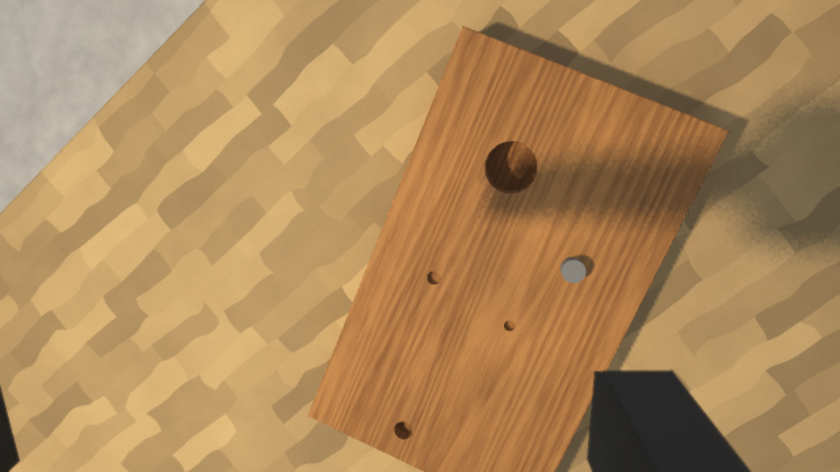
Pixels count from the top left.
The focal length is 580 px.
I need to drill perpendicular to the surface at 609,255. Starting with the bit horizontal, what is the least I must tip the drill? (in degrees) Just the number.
90
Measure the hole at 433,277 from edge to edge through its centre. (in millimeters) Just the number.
6
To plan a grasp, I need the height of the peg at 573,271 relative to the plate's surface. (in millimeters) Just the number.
7
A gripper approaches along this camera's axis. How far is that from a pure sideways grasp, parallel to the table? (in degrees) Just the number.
77
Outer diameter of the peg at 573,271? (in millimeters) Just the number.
10
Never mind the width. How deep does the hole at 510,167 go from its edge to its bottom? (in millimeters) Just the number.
18
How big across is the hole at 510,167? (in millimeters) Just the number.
23
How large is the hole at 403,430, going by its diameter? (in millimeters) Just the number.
9
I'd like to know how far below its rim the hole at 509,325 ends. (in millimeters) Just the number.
3
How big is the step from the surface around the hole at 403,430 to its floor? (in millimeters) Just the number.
7
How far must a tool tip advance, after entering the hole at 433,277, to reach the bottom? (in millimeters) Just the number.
4
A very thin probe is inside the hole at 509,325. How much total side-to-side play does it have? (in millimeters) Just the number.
5
